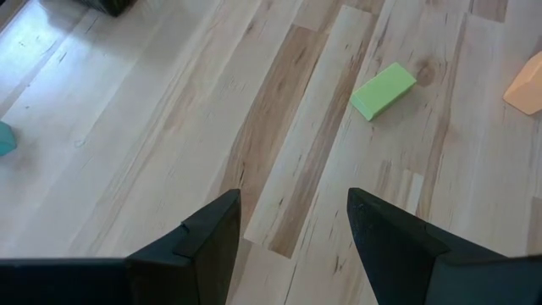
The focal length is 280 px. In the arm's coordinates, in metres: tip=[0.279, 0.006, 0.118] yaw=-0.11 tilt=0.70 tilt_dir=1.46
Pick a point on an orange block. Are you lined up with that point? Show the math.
Orange block: pixel (523, 92)
Spot straight below the gripper: (285, 231)
Error right in the image ≈ 0.229 m
Error up in the image ≈ 0.126 m
Image right, in the arm's axes = (cos(yaw), sin(yaw)) = (cos(-0.11), sin(-0.11)) = (0.994, -0.110)
Image up, in the arm's axes = (-sin(yaw), cos(yaw)) = (0.110, 0.994)
Move = error right × image right + error up × image up = 0.229 × (0.994, -0.110) + 0.126 × (0.110, 0.994) = (0.241, 0.100) m
Target = tip + move = (0.279, 0.006) + (0.241, 0.100) = (0.520, 0.106) m
Distance to move = √(0.241² + 0.100²) = 0.261 m
Lined up (within 0.02 m)? 0.261 ≥ 0.02, so no
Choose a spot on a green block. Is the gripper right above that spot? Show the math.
Green block: pixel (373, 97)
Spot straight below the gripper: (285, 231)
Error right in the image ≈ 0.085 m
Error up in the image ≈ 0.122 m
Image right, in the arm's axes = (cos(yaw), sin(yaw)) = (cos(-0.11), sin(-0.11)) = (0.994, -0.110)
Image up, in the arm's axes = (-sin(yaw), cos(yaw)) = (0.110, 0.994)
Move = error right × image right + error up × image up = 0.085 × (0.994, -0.110) + 0.122 × (0.110, 0.994) = (0.098, 0.112) m
Target = tip + move = (0.279, 0.006) + (0.098, 0.112) = (0.377, 0.118) m
Distance to move = √(0.098² + 0.112²) = 0.149 m
Lined up (within 0.02 m)? 0.149 ≥ 0.02, so no
